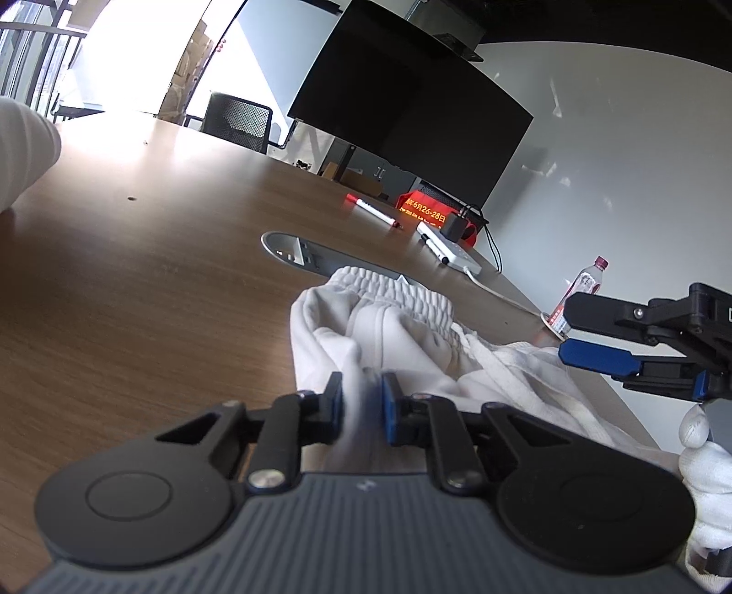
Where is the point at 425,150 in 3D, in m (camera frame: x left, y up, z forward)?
(-0.339, 0.861, 1.806)

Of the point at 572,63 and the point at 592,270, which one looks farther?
the point at 572,63

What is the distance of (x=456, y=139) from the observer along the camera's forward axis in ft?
5.91

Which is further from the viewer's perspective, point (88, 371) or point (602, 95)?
point (602, 95)

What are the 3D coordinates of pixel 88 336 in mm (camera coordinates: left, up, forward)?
(162, -22, 148)

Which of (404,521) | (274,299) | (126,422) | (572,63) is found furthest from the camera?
(572,63)

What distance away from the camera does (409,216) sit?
1.03 m

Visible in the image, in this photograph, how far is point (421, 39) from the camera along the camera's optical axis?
1.40 m

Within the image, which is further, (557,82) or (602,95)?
(557,82)

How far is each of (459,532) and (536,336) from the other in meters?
0.63

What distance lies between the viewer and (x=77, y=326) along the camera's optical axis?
0.15 meters

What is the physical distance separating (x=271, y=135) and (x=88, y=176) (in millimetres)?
1491

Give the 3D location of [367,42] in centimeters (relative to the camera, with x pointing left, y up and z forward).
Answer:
(-0.4, 131.1, 136.1)

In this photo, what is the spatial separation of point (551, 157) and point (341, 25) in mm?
1767

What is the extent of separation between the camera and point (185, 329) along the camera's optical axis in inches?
7.88

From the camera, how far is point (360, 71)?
1455 millimetres

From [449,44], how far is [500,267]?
161.1 centimetres

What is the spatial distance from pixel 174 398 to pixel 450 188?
6.806 ft

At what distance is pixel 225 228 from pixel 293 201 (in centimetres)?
23.7

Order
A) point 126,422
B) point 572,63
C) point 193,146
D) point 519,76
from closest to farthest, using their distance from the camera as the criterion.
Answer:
point 126,422, point 193,146, point 572,63, point 519,76

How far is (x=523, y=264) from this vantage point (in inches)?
87.22

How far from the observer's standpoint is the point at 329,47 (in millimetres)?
1339

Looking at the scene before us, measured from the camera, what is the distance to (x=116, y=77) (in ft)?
3.41
